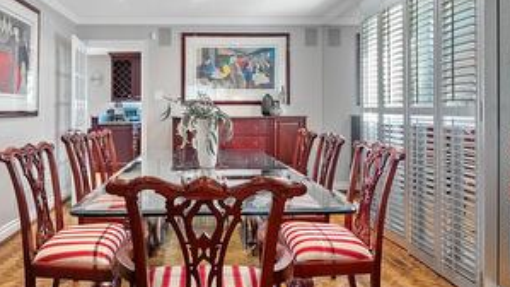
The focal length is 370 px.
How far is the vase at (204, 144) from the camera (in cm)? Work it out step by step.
Edge pixels: (207, 119), (204, 168)
Real span ~ 34.2 cm
Span in pixels = sqrt((207 - 204)**2 + (168 - 119)**2) = 49 px
Distance = focal length * real span / span in pixels = 370 * 34.2 / 49 = 258.2 cm
